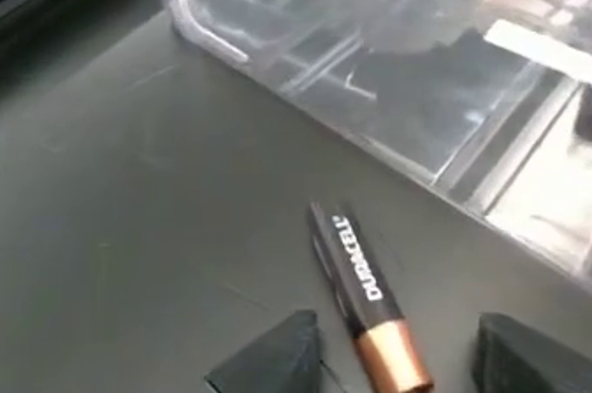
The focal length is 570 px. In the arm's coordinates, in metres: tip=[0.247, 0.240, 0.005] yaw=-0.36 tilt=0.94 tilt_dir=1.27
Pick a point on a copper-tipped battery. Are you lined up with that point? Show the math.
Copper-tipped battery: at (369, 311)
Spot straight below the gripper: (400, 341)
Gap right in the image ≈ -0.005 m
Gap up in the image ≈ 0.005 m
Image right, in the arm's axes = (cos(yaw), sin(yaw)) = (cos(-0.36), sin(-0.36)) = (0.936, -0.352)
Image up, in the arm's axes = (-sin(yaw), cos(yaw)) = (0.352, 0.936)
Move = gap right * image right + gap up * image up = -0.005 * (0.936, -0.352) + 0.005 * (0.352, 0.936) = (-0.003, 0.006) m
Target = tip + move = (0.247, 0.240) + (-0.003, 0.006) = (0.244, 0.246) m
Distance to move = sqrt((-0.003)^2 + 0.006^2) = 0.007 m
Lined up (within 0.02 m)? 0.007 < 0.02, so yes
